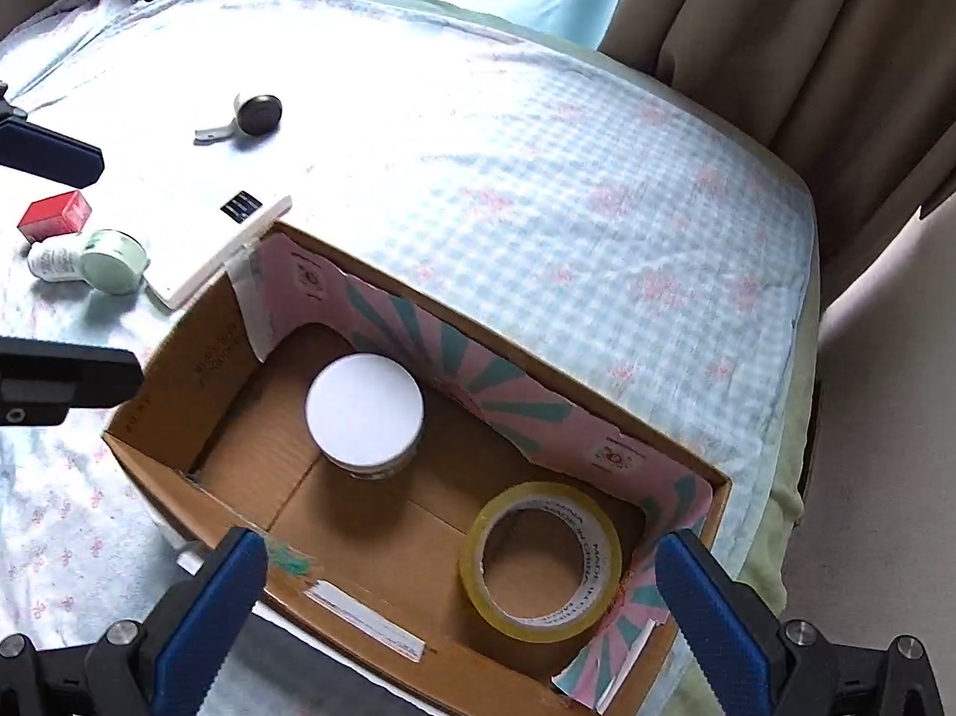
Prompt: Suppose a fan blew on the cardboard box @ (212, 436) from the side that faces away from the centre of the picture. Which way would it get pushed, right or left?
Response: right

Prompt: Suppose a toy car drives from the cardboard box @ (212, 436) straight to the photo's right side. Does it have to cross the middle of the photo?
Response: yes

